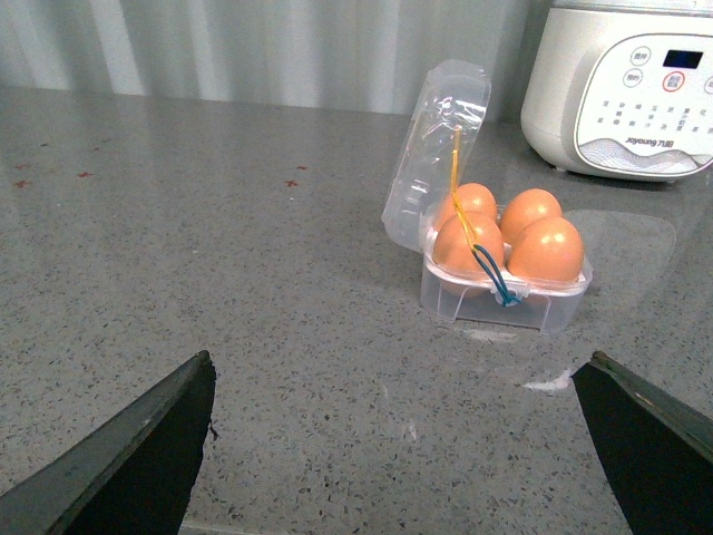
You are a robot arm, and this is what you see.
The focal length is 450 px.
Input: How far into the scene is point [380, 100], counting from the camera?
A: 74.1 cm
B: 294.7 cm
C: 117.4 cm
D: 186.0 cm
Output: A
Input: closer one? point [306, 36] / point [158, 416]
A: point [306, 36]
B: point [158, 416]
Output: B
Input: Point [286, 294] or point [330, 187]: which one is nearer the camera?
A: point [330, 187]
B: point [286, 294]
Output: B
